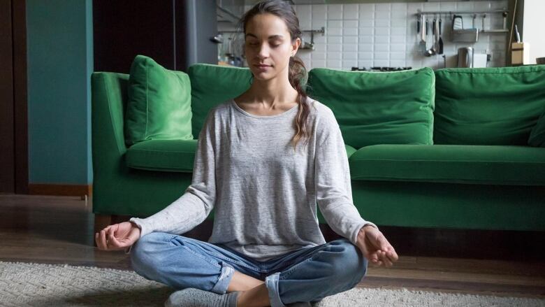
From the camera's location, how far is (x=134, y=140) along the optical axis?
106 inches

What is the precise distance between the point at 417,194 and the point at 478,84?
77cm

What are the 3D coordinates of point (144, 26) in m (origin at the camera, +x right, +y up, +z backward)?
(-0.91, 0.89, -4.39)

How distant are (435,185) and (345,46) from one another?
13.4ft

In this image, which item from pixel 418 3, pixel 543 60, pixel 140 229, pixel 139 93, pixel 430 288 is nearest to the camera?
pixel 140 229

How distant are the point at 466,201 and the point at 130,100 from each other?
1.48m

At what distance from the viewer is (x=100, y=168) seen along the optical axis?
2660mm

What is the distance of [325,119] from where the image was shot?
63.9 inches

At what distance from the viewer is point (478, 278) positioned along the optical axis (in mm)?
2125

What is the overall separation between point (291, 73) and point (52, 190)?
118 inches

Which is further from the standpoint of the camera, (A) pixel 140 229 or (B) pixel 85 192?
(B) pixel 85 192

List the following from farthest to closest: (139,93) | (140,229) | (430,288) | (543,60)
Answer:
(543,60) → (139,93) → (430,288) → (140,229)

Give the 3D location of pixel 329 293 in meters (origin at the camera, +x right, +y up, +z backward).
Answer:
(0.14, -0.34, -1.51)

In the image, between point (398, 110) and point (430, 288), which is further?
point (398, 110)

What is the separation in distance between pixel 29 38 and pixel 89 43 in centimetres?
41

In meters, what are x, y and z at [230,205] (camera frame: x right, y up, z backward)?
(-0.11, -0.13, -1.61)

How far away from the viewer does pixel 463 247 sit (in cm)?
262

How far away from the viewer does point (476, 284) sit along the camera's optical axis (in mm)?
2041

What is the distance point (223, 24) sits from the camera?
6383 mm

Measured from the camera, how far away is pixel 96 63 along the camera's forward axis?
4.36 m

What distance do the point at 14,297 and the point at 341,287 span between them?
997mm

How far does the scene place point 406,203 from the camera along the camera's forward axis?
2389 mm
